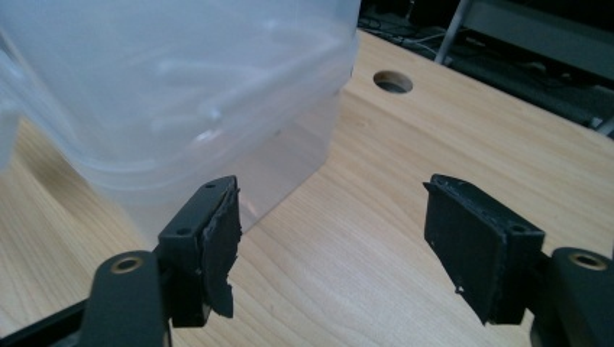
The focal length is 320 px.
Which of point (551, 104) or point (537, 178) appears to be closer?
point (537, 178)

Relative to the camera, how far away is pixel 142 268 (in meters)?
0.063

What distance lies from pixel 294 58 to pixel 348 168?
12.2cm

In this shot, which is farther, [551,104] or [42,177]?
[551,104]

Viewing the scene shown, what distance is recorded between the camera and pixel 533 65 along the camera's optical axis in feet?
5.702

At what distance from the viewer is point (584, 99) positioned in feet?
5.167

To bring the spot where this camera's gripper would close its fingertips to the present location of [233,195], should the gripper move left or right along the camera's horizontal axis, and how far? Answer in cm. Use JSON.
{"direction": "left", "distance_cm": 3.0}

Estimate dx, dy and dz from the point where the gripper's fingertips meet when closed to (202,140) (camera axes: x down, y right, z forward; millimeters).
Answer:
(-24, -64, 53)

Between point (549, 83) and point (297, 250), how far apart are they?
1.983 metres

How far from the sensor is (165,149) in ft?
0.498

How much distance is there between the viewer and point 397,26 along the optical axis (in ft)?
6.315

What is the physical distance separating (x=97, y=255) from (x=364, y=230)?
0.193 metres

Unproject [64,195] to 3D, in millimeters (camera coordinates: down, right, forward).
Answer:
(18, -189, 244)

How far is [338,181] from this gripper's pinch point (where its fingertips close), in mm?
166

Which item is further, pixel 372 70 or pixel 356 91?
pixel 372 70

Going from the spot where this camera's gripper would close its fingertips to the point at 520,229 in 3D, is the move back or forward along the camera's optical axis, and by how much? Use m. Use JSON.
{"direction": "back", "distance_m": 0.044}

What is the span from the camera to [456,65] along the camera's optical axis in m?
1.692

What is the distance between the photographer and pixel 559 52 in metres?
1.301

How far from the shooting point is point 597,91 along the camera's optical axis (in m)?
1.617

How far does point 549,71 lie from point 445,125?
185.1 cm

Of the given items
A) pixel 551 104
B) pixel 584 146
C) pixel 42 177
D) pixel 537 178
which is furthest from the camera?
pixel 551 104

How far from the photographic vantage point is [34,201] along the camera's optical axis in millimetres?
238

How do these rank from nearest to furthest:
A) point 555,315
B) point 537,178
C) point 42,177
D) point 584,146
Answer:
1. point 555,315
2. point 42,177
3. point 537,178
4. point 584,146

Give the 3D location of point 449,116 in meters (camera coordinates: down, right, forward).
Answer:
(-0.064, 0.161, 0.353)

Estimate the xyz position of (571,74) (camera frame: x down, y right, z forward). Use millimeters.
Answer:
(-514, 1373, 1620)

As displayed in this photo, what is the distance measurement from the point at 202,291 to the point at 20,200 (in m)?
0.256

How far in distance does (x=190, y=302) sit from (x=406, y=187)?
24.0 centimetres
